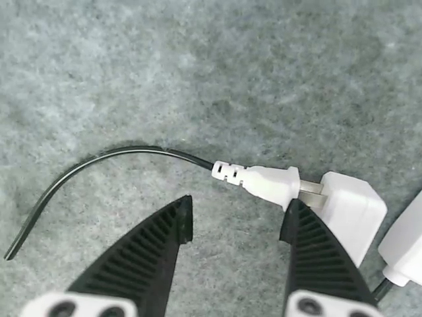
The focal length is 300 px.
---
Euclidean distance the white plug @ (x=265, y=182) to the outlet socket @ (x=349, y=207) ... 3.6 centimetres.
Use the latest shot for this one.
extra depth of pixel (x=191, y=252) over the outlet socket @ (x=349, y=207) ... 3.3 centimetres.
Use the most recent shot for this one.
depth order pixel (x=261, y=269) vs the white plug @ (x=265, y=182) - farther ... Pixel (x=261, y=269).
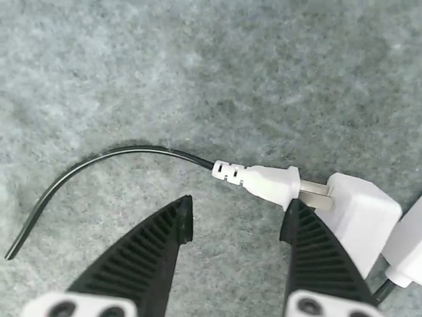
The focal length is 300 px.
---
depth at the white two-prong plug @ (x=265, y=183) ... 12.5 centimetres.
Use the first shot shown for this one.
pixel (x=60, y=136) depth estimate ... 14.0 centimetres.
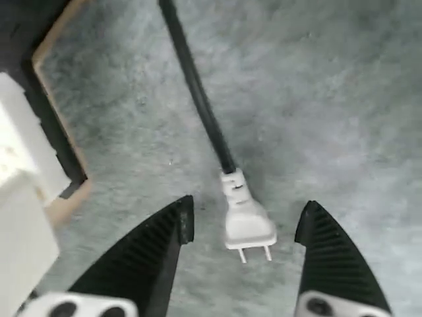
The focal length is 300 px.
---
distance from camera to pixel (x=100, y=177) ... 14.3 centimetres.
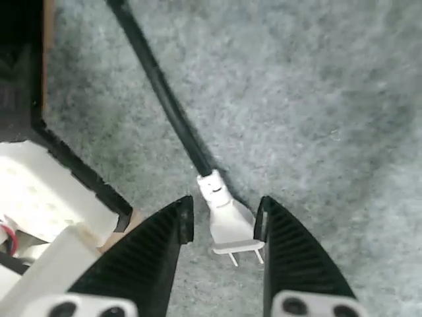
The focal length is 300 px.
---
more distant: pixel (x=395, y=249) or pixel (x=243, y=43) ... Pixel (x=395, y=249).
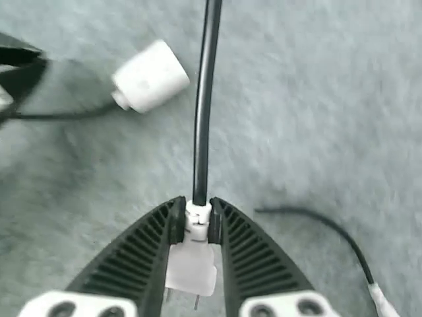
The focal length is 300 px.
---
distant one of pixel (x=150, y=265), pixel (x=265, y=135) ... Pixel (x=265, y=135).
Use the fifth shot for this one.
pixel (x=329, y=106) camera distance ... 25.7 centimetres.
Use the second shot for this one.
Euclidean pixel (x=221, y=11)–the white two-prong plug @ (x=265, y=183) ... 7.3 centimetres.
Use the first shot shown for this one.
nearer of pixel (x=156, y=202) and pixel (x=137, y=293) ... Pixel (x=137, y=293).
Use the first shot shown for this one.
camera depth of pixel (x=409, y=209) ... 14.2 centimetres.
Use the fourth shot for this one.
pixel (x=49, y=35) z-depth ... 10.8 centimetres.
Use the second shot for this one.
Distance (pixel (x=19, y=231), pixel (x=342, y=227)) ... 16.0 centimetres.
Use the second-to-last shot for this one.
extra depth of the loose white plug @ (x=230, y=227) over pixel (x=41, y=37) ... 2.2 centimetres.
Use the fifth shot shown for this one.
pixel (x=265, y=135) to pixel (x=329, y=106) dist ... 6.2 centimetres.
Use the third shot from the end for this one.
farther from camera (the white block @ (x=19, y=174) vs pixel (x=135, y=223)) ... Pixel (x=135, y=223).
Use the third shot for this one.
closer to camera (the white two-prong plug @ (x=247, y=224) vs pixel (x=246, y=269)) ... The white two-prong plug @ (x=247, y=224).
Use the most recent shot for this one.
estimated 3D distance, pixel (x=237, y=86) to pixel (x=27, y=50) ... 14.9 centimetres.
